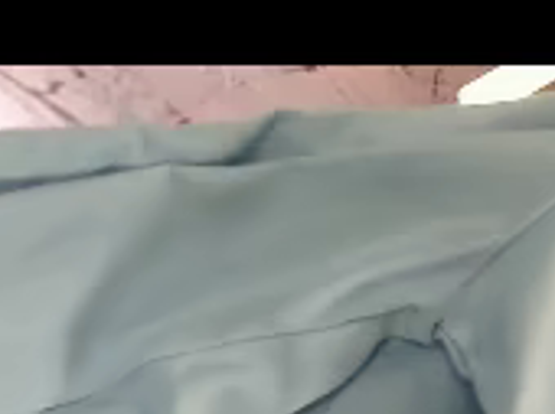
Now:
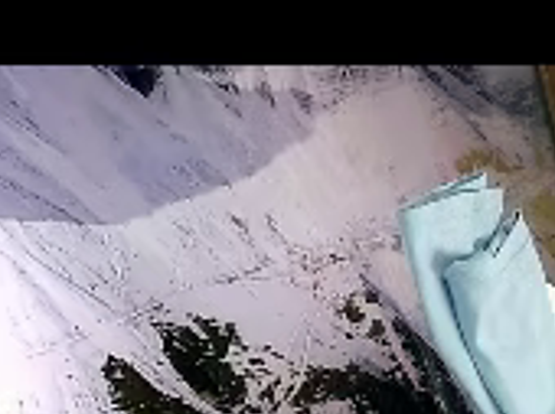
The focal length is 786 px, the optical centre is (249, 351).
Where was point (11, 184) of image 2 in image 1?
out of view
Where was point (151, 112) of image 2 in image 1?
out of view
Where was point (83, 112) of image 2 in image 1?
out of view
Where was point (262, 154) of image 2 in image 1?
out of view
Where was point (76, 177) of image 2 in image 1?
out of view
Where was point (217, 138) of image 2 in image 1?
out of view
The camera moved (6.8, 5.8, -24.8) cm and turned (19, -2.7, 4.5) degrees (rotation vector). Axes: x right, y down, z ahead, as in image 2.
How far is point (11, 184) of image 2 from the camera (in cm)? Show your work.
Match in image 1: out of view, so can't triangulate
Depth by eye ≈ 45.4 cm
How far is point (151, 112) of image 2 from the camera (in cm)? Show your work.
Match in image 1: out of view, so can't triangulate
Depth by eye ≈ 53.7 cm
